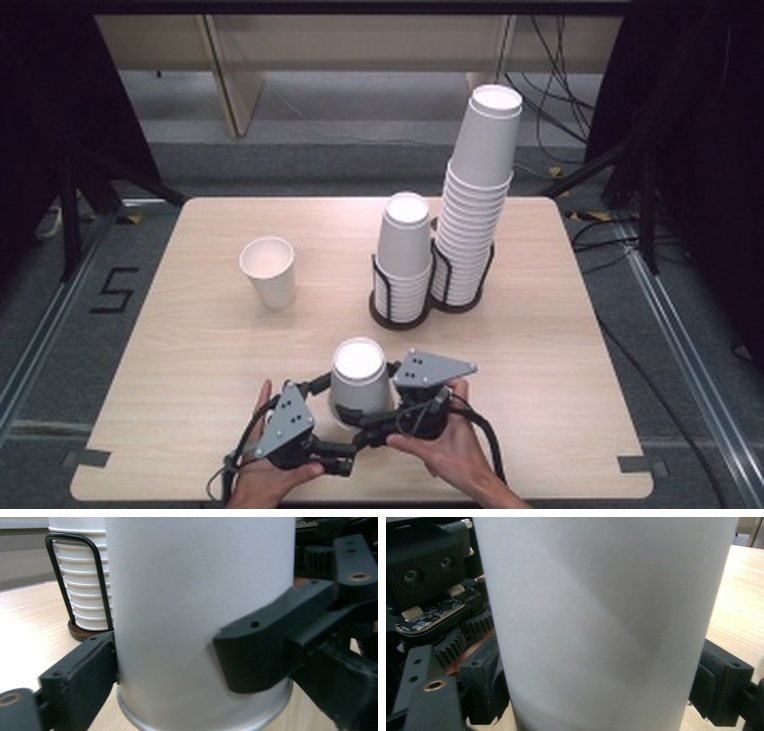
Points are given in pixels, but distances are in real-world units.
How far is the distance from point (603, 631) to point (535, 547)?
23mm

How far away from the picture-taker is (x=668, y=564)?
0.039m

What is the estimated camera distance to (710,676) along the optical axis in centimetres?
6.9

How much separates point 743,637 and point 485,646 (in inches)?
10.87

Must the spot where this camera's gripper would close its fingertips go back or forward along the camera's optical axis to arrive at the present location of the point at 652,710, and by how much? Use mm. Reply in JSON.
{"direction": "back", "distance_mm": 57}

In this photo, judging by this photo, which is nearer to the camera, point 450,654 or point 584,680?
point 584,680

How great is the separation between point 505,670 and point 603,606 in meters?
0.040

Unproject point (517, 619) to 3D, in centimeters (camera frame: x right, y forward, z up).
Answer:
(-1.4, 4.8, 0.1)

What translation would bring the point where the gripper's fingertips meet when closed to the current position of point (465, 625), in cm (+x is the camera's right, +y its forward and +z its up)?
(-7.5, 0.4, 0.6)

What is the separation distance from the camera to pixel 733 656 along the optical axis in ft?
0.231

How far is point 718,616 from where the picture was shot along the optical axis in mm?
261

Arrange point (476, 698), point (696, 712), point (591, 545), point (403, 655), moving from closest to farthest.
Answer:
point (591, 545), point (476, 698), point (403, 655), point (696, 712)

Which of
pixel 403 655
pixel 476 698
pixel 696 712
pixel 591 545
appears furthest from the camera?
pixel 696 712

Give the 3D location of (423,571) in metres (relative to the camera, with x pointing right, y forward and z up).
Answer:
(-0.077, 0.097, 0.026)

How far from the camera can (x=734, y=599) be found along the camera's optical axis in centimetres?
28.4

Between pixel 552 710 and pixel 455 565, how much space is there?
0.100 metres

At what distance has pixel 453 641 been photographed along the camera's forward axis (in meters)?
0.106

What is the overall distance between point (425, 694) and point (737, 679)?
3.85 inches

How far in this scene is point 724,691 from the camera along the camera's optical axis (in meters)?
0.066

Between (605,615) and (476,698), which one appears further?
(476,698)

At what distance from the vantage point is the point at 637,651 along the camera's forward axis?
0.151 feet

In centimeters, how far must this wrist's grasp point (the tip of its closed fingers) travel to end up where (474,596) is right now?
7.6

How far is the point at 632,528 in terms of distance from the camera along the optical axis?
35 millimetres

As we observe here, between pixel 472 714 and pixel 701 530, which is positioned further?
pixel 472 714

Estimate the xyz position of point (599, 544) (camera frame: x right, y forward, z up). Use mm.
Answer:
(5, 36, 15)

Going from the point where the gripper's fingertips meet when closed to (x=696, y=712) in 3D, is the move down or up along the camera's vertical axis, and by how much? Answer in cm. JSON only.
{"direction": "down", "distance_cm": 7.1}

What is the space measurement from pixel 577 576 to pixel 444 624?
0.100 m
